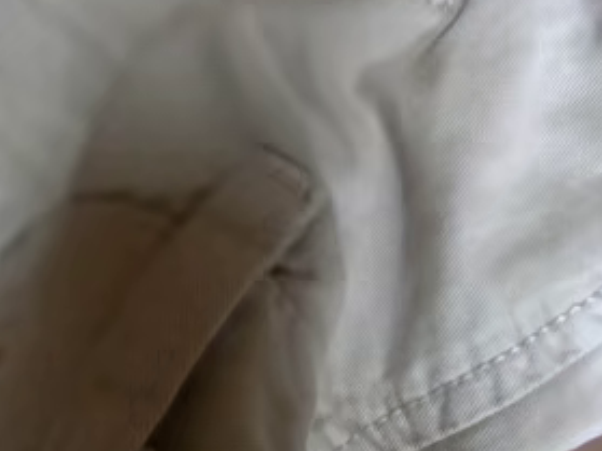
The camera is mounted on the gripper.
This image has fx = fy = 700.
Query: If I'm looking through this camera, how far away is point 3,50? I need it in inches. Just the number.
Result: 12.7
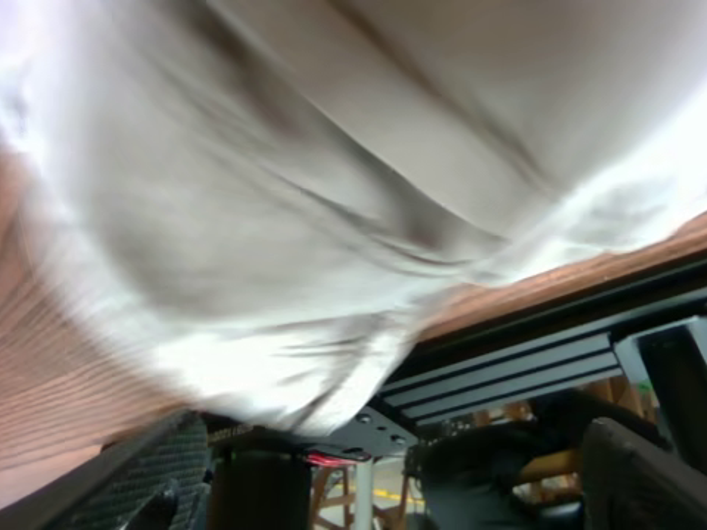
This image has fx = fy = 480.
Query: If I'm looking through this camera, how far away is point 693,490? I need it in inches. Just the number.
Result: 2.4
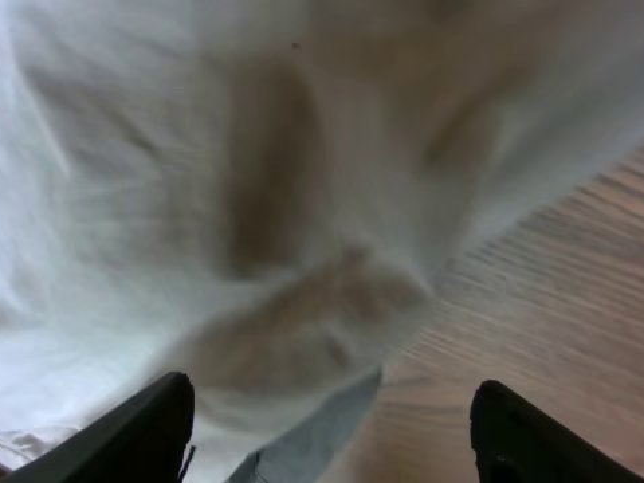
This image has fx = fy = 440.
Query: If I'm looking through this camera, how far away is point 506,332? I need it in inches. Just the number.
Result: 6.4
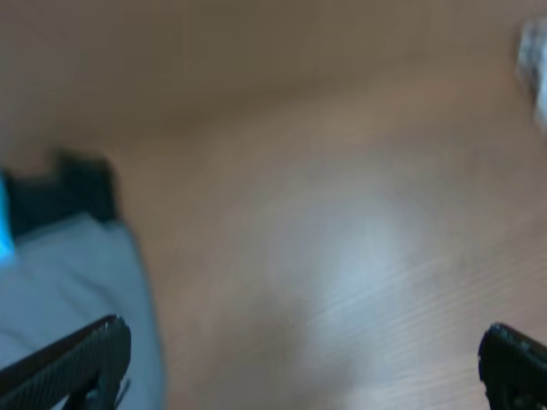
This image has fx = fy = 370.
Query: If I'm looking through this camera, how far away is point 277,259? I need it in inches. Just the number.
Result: 18.4
